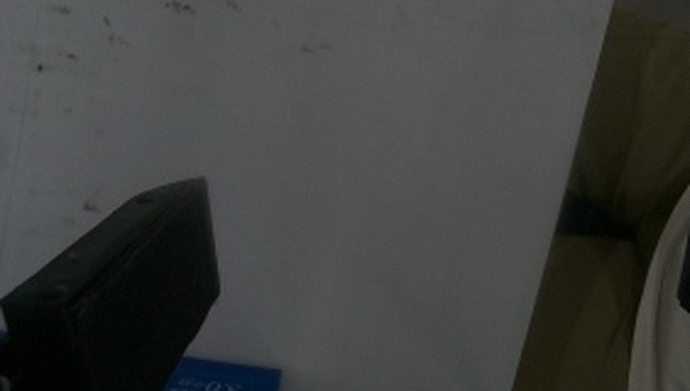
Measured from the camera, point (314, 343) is 30 cm away.
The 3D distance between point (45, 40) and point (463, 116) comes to 22 cm.
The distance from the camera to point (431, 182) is 29 cm.
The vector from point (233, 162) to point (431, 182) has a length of 11 cm.
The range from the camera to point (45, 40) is 27 cm.
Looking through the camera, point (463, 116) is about 28 cm away.
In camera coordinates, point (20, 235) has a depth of 29 cm.
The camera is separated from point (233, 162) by 29 cm.
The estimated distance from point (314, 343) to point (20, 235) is 16 cm.
